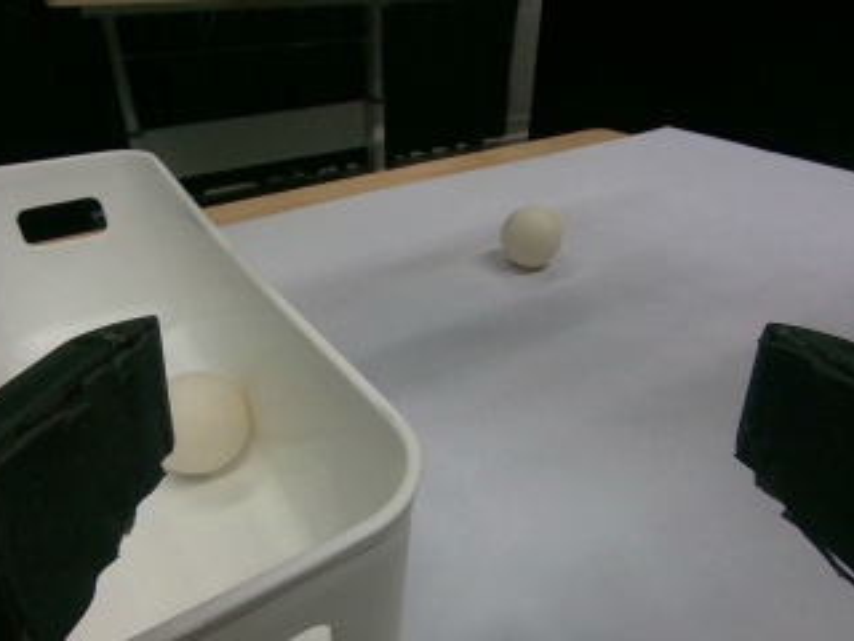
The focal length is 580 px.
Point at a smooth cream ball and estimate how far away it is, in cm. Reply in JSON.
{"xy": [206, 399], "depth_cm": 23.7}
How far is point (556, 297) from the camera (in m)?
0.361
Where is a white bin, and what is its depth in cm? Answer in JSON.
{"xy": [265, 548], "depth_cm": 20.7}
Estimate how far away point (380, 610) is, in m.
0.117
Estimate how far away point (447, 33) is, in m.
2.333
